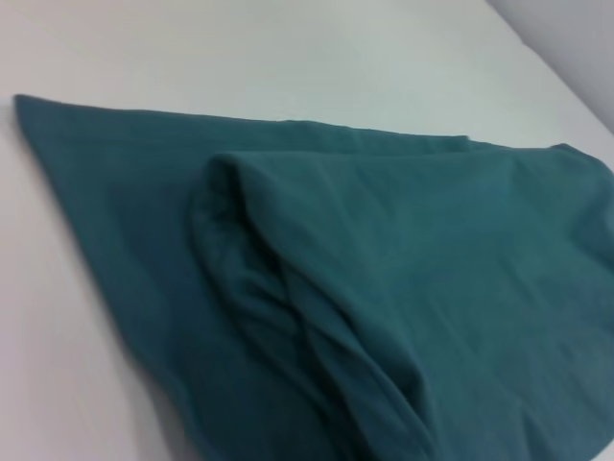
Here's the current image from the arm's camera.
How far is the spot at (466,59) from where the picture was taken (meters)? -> 0.702m.
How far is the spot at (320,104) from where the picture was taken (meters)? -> 0.418m.
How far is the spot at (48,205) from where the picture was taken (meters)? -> 0.233m.
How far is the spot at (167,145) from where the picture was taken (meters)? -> 0.292m.
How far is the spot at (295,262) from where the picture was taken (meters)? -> 0.252m.
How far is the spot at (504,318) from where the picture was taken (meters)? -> 0.350m.
